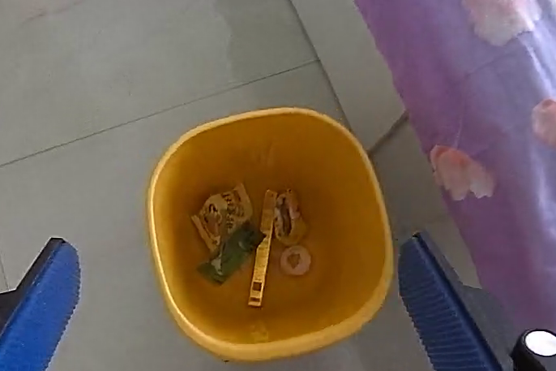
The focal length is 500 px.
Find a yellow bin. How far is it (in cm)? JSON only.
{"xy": [303, 151], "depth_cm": 54.7}
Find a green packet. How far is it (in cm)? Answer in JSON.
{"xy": [244, 239], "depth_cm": 62.9}
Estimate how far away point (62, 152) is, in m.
0.847
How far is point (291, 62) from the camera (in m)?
0.924
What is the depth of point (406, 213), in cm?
77.7
